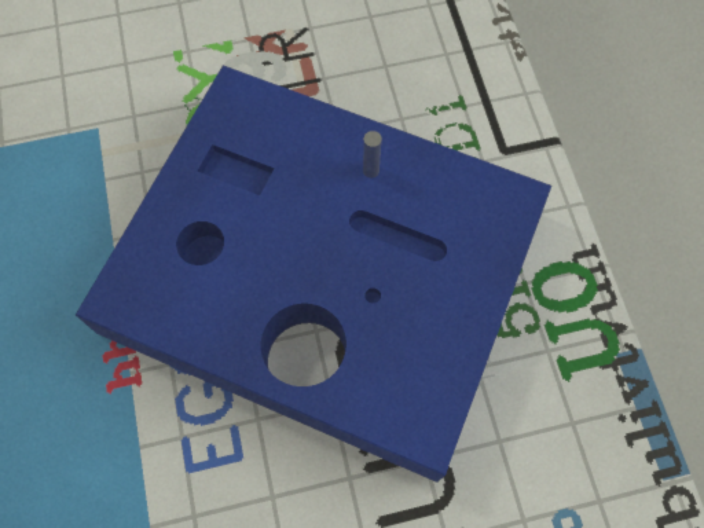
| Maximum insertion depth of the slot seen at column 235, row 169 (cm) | 0.5 cm |
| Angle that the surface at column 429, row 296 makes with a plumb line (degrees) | 90° |
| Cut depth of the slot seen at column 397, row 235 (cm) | 0.6 cm |
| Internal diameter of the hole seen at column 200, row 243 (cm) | 1.7 cm |
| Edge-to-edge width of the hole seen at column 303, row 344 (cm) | 2.9 cm |
